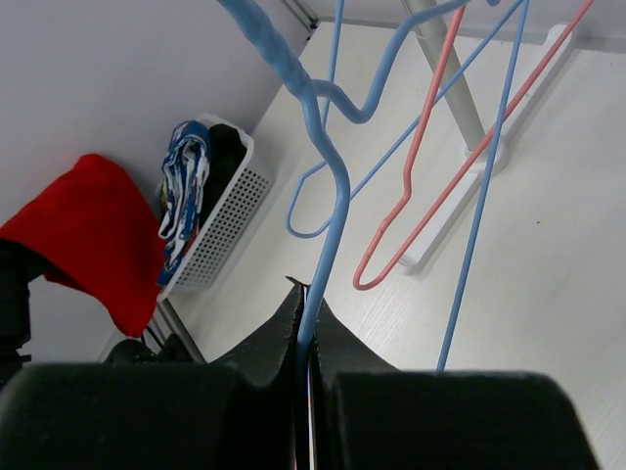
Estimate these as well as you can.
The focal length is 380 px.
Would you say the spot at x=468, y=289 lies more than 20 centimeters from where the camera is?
Yes
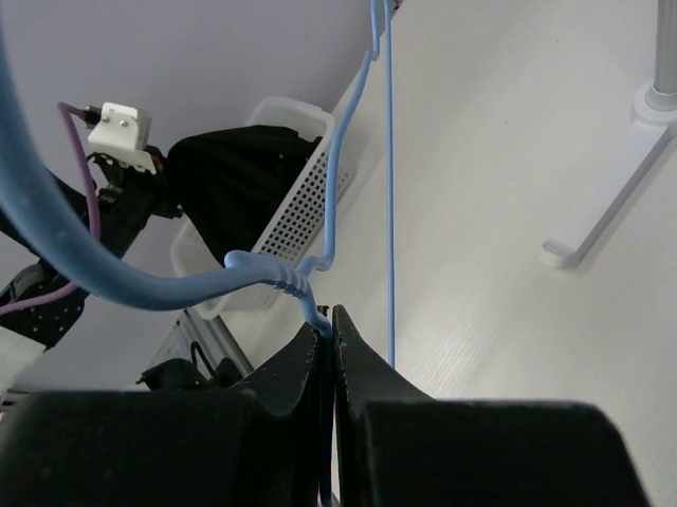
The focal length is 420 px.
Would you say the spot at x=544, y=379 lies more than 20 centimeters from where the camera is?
Yes
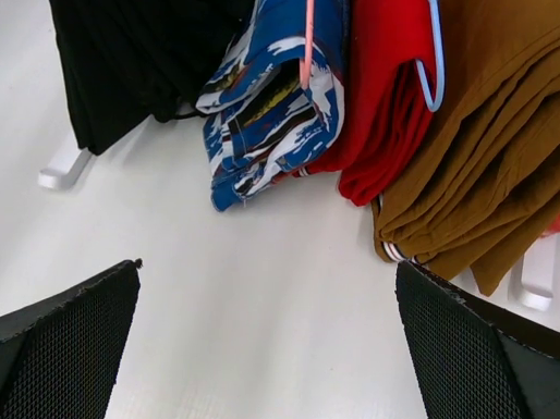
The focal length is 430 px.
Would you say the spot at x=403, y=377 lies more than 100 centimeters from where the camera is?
No
